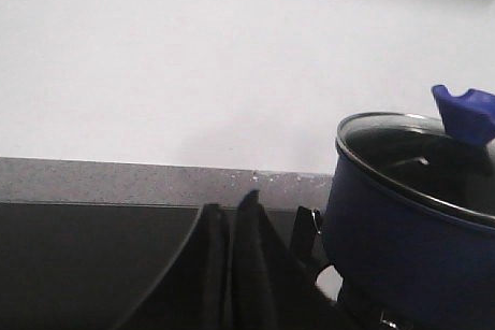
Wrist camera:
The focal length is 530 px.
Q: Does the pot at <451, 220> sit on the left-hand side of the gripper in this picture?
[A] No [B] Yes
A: A
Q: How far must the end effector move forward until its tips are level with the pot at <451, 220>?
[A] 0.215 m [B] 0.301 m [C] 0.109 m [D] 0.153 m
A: D
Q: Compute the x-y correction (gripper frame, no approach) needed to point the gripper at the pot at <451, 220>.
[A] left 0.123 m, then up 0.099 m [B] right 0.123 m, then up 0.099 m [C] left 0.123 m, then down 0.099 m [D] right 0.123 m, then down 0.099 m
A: D
